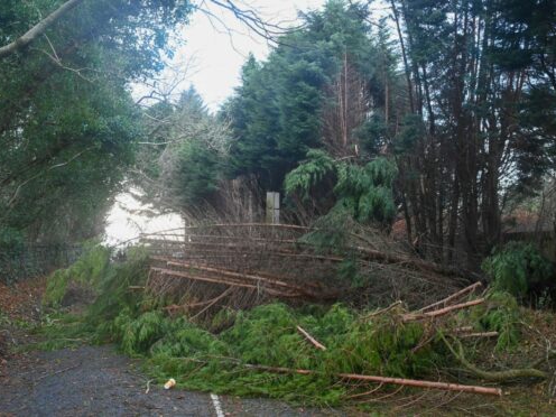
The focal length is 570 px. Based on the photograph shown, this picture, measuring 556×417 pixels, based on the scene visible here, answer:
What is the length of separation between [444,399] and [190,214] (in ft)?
22.3

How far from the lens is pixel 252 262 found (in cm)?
865

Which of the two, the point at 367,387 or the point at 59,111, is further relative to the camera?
the point at 59,111

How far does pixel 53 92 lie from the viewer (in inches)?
425

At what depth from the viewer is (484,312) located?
21.2 feet

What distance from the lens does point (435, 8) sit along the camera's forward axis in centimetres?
1140

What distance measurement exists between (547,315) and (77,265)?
7764 millimetres

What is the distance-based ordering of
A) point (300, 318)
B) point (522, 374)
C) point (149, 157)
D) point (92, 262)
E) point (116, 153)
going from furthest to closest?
point (149, 157) > point (116, 153) > point (92, 262) > point (300, 318) > point (522, 374)

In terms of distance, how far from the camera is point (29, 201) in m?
15.2

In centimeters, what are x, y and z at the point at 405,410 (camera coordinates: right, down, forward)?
(115, 183, 520)

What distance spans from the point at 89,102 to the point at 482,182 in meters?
7.86

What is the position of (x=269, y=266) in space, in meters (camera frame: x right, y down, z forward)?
(-0.13, 0.86, 8.56)

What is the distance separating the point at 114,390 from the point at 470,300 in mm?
4061

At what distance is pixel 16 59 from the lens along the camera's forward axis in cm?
1025

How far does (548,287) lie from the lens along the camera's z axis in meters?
9.06

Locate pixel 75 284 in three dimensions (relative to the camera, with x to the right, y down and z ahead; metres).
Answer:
(-5.07, 1.89, 14.26)

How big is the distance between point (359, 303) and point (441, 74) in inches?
224

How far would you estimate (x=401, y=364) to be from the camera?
227 inches

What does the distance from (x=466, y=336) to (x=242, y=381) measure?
2416 mm

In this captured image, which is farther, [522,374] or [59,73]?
[59,73]

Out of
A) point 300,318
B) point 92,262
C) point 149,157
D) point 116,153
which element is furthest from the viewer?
point 149,157

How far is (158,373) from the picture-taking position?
6578 millimetres

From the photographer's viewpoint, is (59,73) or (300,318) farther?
(59,73)
